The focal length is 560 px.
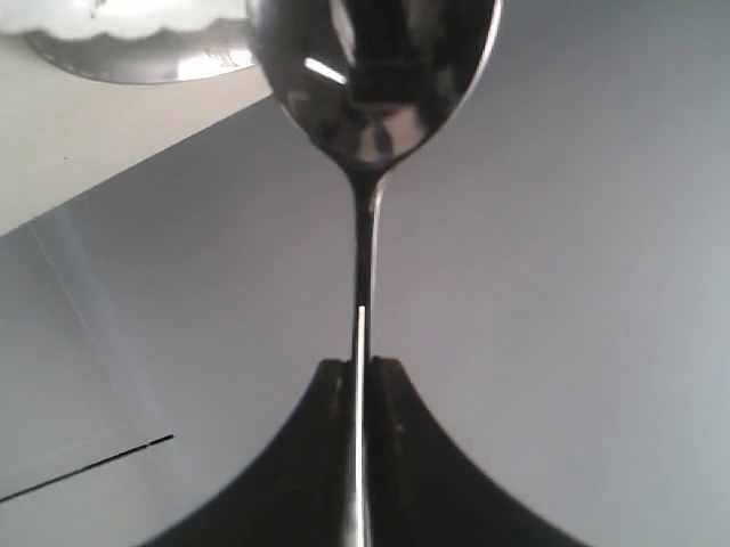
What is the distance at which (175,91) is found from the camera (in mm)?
435

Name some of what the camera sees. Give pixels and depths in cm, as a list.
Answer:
- spoon (372, 87): 10.5 cm

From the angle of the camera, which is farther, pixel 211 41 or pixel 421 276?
pixel 421 276

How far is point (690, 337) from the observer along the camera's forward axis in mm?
752

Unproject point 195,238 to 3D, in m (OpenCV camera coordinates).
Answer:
(-0.261, -0.016, 0.874)

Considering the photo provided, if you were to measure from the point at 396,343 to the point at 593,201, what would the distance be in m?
0.347

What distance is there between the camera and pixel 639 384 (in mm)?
781

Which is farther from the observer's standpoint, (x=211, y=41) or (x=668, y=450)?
(x=668, y=450)

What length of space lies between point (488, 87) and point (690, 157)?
0.896 feet

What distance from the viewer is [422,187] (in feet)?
2.676

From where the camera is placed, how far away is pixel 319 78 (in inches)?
4.12

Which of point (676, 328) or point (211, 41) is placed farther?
point (676, 328)

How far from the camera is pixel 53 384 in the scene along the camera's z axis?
36.31 inches

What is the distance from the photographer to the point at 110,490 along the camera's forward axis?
3.006ft

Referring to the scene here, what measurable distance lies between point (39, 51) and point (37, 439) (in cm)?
86.3

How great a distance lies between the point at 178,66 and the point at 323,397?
12.16 inches

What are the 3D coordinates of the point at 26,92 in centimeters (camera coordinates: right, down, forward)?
(-19.5, -9.0, 32.9)

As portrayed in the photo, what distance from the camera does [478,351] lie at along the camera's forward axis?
2.738 ft
